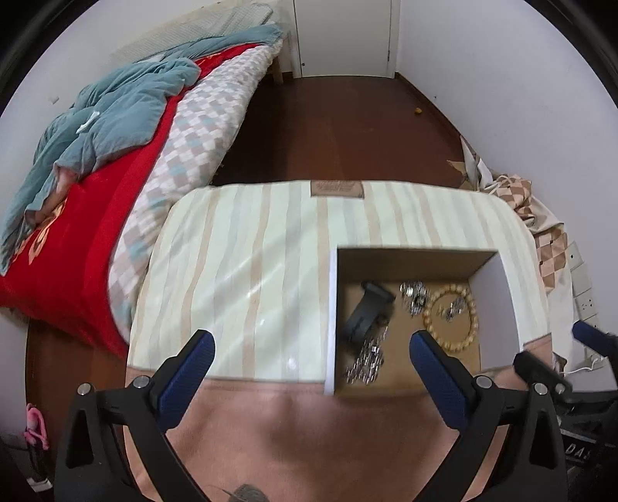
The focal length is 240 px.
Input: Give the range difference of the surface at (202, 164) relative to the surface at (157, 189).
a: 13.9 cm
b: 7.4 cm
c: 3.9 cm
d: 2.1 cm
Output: b
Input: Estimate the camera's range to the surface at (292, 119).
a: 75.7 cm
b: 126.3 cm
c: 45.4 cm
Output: b
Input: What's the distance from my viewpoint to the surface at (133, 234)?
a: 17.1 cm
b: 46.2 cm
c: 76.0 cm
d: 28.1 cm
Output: d
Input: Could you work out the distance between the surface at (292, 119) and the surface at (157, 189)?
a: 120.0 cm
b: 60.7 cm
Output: a
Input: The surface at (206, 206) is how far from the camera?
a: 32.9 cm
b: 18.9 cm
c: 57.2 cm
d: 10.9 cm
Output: a
